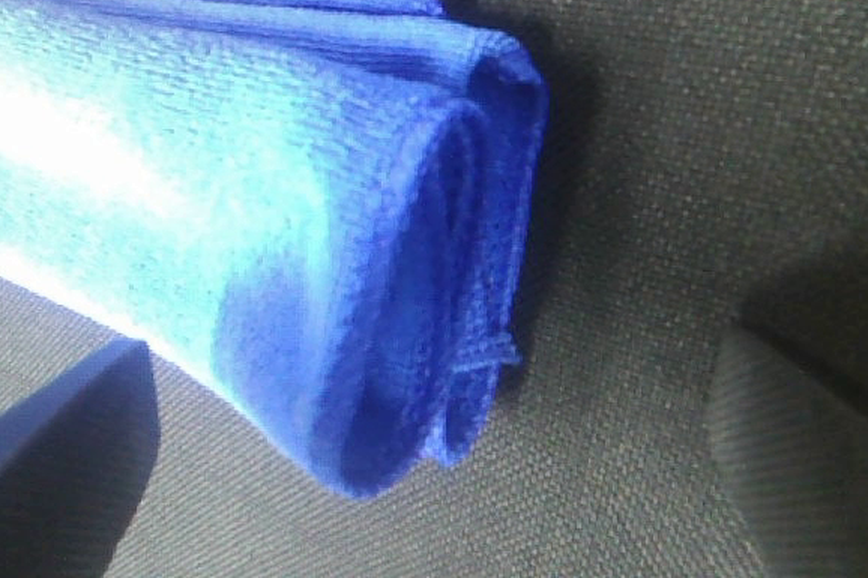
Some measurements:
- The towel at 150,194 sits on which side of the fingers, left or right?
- left
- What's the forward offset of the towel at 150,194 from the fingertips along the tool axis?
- approx. 1.4 centimetres
